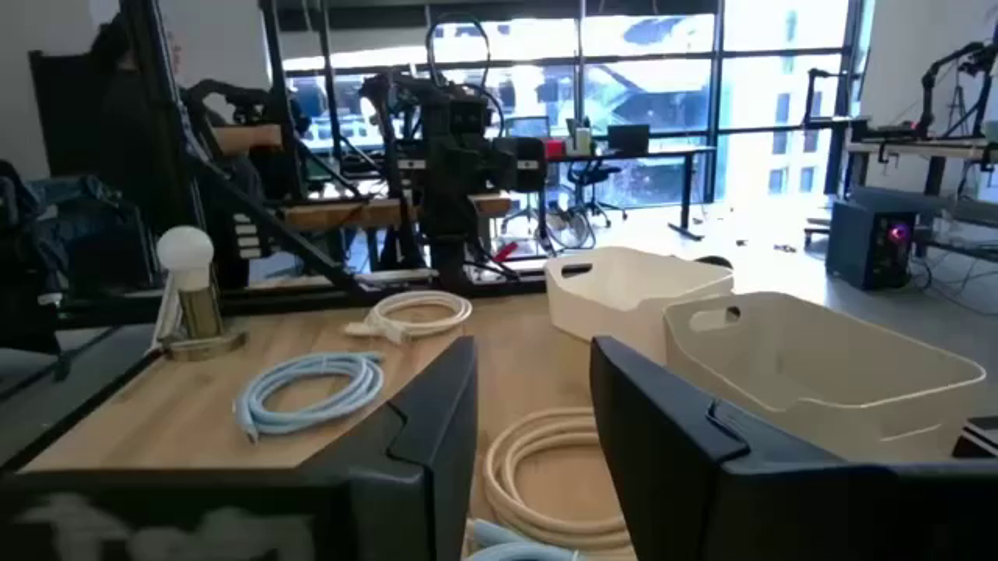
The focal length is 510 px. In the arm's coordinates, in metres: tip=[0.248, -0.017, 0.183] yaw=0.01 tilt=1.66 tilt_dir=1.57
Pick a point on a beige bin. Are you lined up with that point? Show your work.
Beige bin: pixel (858, 388)
Going straight down, the gripper lands: below the image
Offset right in the image ≈ 0.275 m
Offset up in the image ≈ 0.278 m
Image right, in the arm's axes = (cos(yaw), sin(yaw)) = (cos(0.01), sin(0.01)) = (1.000, 0.010)
Image up, in the arm's axes = (-sin(yaw), cos(yaw)) = (-0.010, 1.000)
Move = offset right × image right + offset up × image up = 0.275 × (1.000, 0.010) + 0.278 × (-0.010, 1.000) = (0.272, 0.281) m
Goal = tip + move = (0.248, -0.017) + (0.272, 0.281) = (0.520, 0.264) m
Distance to move = √(0.272² + 0.281²) = 0.391 m
Lined up (within 0.02 m)? 0.391 ≥ 0.02, so no
